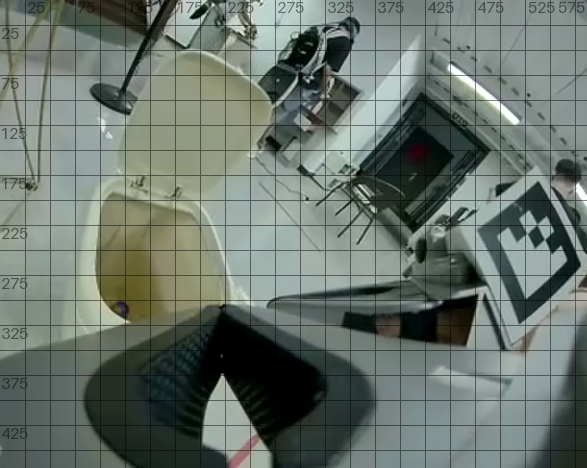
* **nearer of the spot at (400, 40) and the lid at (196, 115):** the lid at (196, 115)
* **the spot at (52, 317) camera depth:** 0.36 metres
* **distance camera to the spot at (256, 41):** 3.15 metres
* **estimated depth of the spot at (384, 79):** 2.70 metres
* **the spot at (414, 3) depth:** 2.30 metres
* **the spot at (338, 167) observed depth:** 3.40 metres
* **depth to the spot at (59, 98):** 0.73 metres
